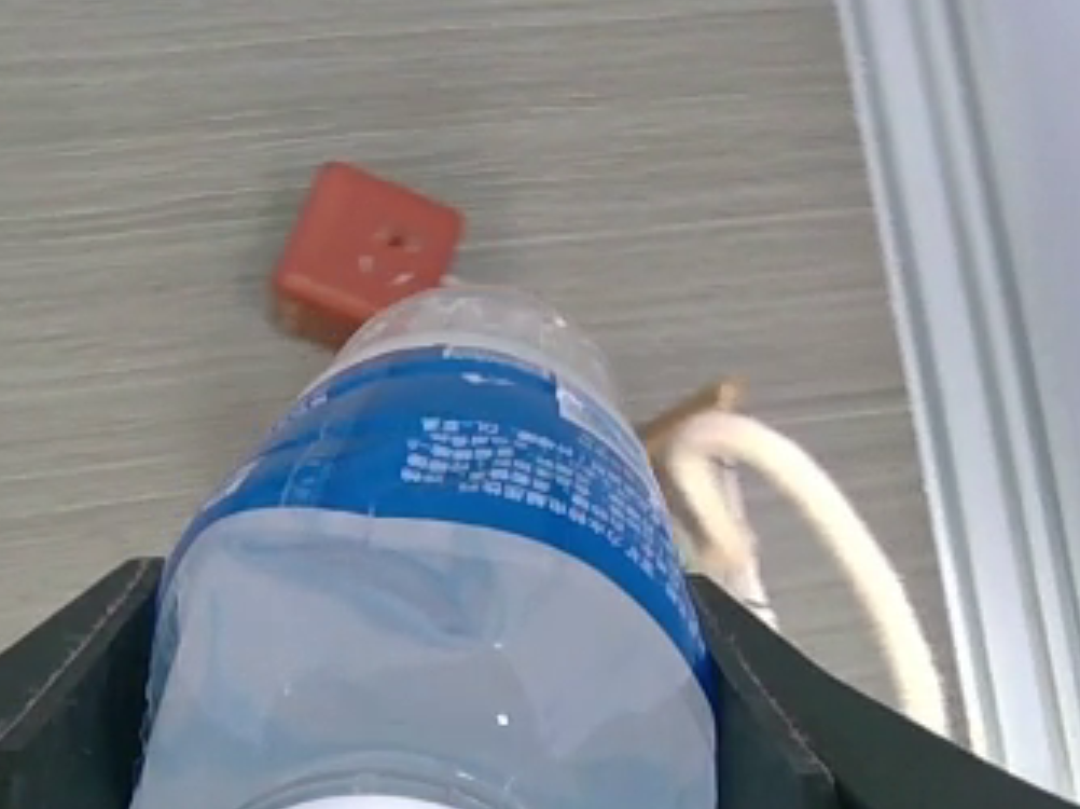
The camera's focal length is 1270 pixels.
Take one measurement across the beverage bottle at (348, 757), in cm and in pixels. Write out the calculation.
Real size ≈ 4.7 cm
Edge pixels: (149, 739), (713, 792)
Size in the image = √((713 - 149)² + (792 - 739)²) = 566 px
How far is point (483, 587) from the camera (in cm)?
10.2
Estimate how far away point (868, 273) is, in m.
0.55
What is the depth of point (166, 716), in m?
0.10
